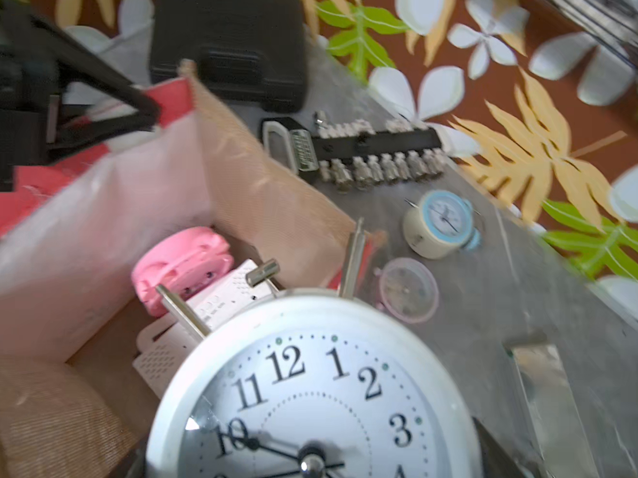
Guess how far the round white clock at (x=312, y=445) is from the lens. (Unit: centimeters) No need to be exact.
8 cm
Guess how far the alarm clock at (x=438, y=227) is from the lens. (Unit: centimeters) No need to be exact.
46 cm
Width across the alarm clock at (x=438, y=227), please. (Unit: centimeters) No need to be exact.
10 cm
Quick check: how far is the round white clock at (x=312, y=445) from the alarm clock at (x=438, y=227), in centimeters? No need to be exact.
43 cm
